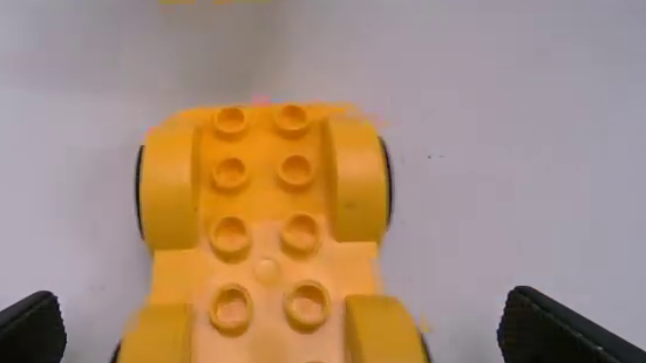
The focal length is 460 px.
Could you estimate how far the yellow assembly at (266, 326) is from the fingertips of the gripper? approx 0.4 centimetres
